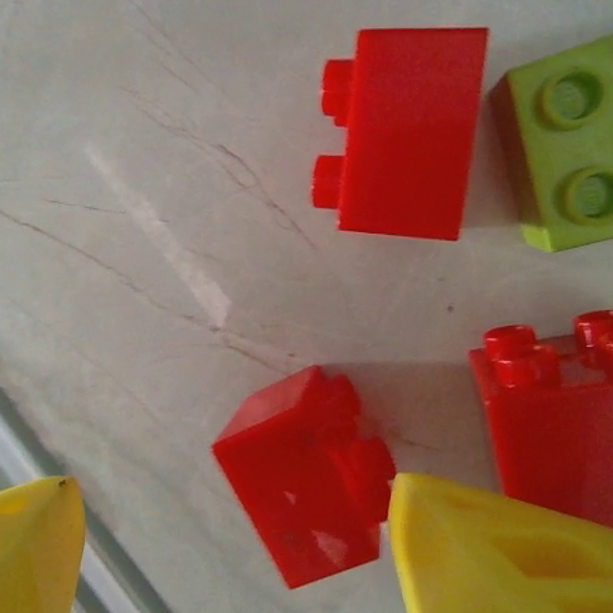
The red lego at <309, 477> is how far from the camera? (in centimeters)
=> approximately 10.8 centimeters
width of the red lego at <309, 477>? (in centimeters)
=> approximately 3.2 centimeters
